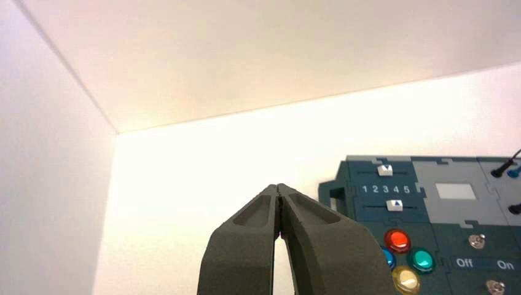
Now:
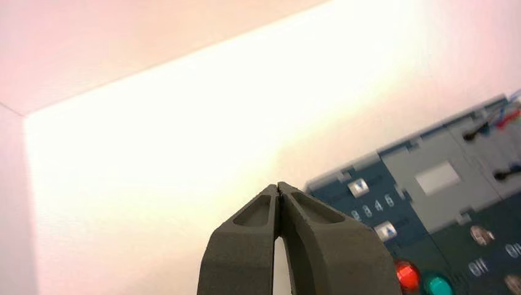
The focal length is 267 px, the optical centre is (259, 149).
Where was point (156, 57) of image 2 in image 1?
[235, 105]
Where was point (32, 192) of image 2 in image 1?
[108, 196]
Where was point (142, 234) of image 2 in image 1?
[193, 255]
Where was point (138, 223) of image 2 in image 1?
[192, 244]
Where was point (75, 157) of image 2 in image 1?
[150, 174]
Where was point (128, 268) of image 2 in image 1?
[174, 284]
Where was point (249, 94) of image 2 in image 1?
[308, 150]
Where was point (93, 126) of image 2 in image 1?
[170, 152]
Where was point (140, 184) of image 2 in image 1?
[200, 209]
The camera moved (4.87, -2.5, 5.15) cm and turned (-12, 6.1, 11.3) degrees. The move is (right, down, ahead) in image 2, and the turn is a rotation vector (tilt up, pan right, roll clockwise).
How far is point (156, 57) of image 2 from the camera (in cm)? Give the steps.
In image 1: (235, 105)
Lens distortion: small
Without the rotation = (235, 105) rotated by (12, -6.1, -11.3) degrees = (189, 53)
Shift in x = 189 − 156 = 33 px
Pixels from centre = 189 − 259 = -70 px
Depth = (focal length × move right − pixels from centre × move ahead) / shift = (267 × 4.87 − (-70) × 5.15) / 33 = (1300.29 − (-360.5)) / 33 = 1660.79 / 33 = 50.3 cm
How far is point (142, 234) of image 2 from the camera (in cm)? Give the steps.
In image 1: (193, 255)
Lens distortion: small
Without the rotation = (193, 255) rotated by (12, -6.1, -11.3) degrees = (183, 210)
Shift in x = 183 − 142 = 41 px
Pixels from centre = 183 − 259 = -76 px
Depth = (focal length × move right − pixels from centre × move ahead) / shift = (267 × 4.87 − (-76) × 5.15) / 41 = (1300.29 − (-391.4)) / 41 = 1691.69 / 41 = 41.3 cm
